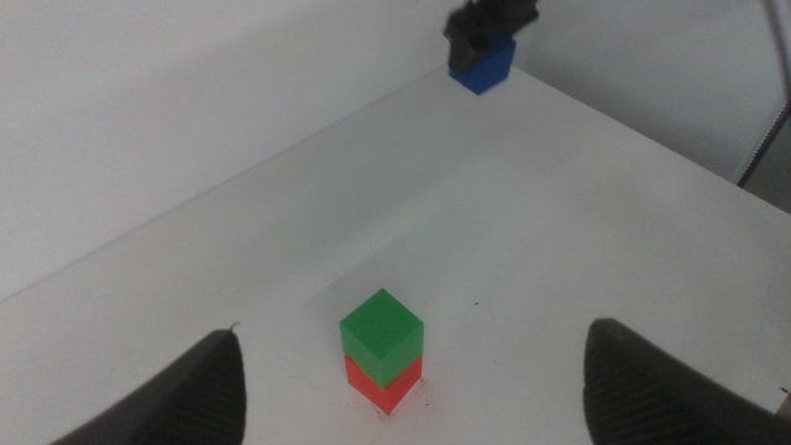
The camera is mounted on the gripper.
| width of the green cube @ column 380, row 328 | 6.6 cm |
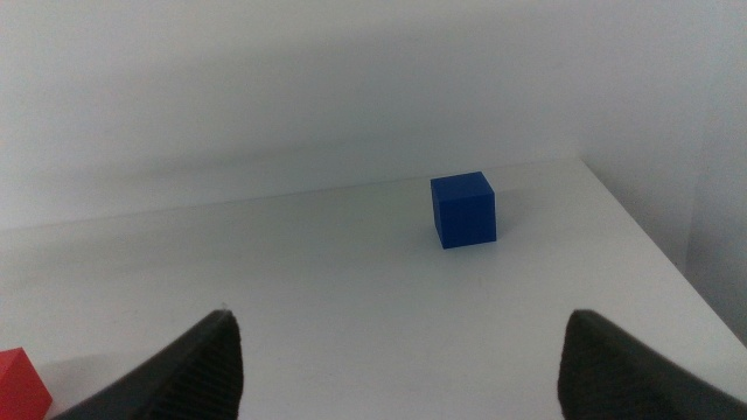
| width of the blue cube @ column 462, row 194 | 5.2 cm |
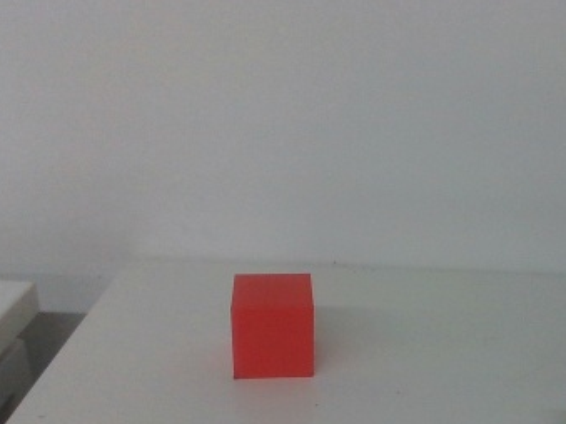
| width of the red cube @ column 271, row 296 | 5.0 cm |
